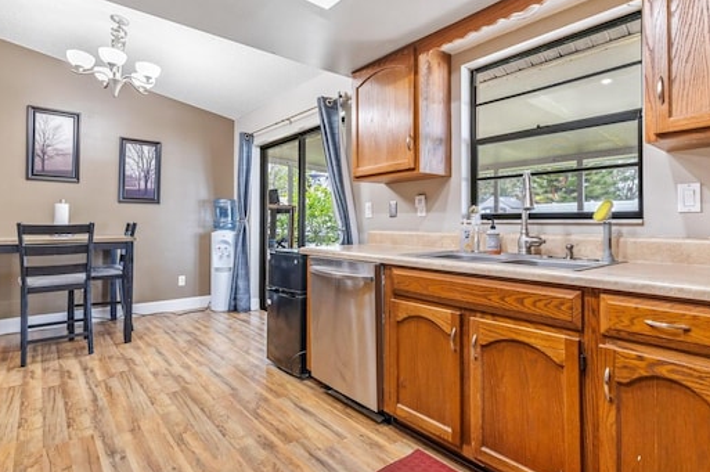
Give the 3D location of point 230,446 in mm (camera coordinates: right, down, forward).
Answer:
(-598, 1004, 1912)

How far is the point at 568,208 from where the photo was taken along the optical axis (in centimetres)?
210

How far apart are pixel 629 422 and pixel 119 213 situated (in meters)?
4.77

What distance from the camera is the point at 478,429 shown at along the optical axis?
1.63 m

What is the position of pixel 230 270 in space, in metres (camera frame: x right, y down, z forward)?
(-1.50, 0.41, 4.76)

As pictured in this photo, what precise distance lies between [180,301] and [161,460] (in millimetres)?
3265

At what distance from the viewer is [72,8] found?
3110 mm

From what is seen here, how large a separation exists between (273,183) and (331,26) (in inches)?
109

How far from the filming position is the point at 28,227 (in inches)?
116

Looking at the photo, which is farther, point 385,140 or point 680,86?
point 385,140

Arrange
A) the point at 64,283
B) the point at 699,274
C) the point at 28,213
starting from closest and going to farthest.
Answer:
the point at 699,274, the point at 64,283, the point at 28,213

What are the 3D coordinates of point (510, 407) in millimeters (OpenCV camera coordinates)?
(587, 651, 1525)

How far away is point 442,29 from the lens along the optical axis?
7.55 feet

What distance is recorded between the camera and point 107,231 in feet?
14.2

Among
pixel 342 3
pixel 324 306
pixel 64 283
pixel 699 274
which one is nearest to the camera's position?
pixel 699 274

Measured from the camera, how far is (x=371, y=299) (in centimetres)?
212

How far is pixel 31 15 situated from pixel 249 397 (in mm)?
3589

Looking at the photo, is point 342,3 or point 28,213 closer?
point 342,3

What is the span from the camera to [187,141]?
15.8 ft

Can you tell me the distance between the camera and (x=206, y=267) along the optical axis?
5028 mm

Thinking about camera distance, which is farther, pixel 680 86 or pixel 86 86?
pixel 86 86

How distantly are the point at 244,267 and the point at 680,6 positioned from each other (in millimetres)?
4319

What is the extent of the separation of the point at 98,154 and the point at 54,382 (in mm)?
2585
